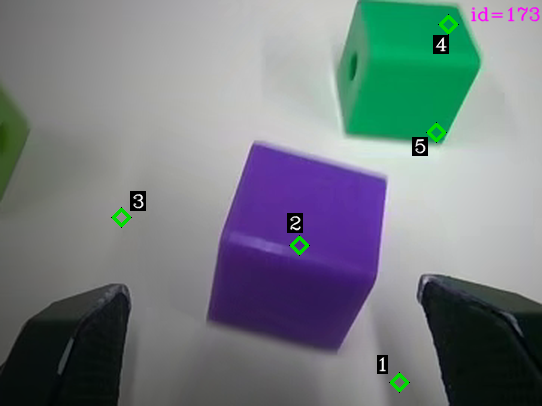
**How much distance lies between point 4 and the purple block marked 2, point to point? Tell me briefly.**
About 10.3 centimeters.

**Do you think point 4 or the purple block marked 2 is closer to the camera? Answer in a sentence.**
It's the purple block marked 2.

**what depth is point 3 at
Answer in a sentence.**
It's roughly 14.7 centimeters from the lens.

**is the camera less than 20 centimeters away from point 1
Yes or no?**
Yes.

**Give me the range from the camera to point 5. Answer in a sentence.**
It's roughly 18.7 centimeters from the lens.

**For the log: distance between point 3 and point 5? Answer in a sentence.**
I get 10.0 centimeters.

